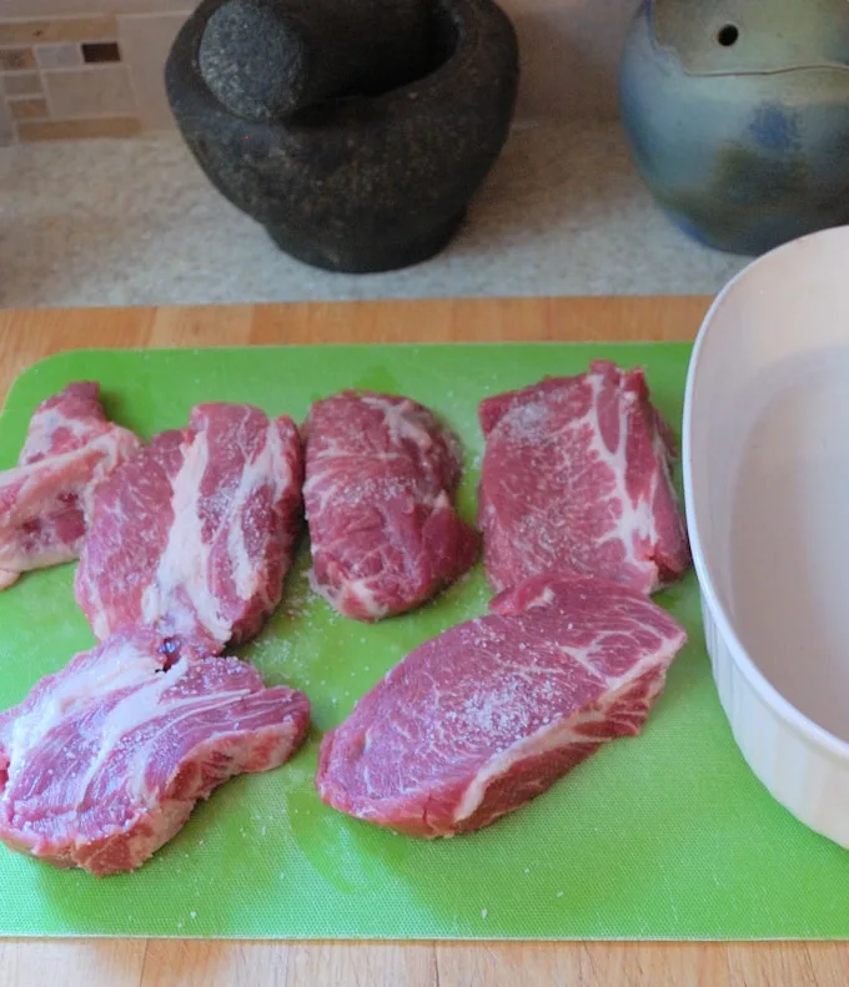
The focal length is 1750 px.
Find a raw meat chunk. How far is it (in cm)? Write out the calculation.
Location: (500, 706)
Edges: (327, 804), (664, 612)
Size in pixels = √((664 - 327)² + (804 - 612)²) = 388 px
Actual size ≈ 14.0 cm
Distance from the camera = focal length × actual size / size in pixels = 1750 × 14.0 / 388 = 63.1 cm
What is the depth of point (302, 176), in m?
0.722
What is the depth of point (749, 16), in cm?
70.9
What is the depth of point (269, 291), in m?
0.796
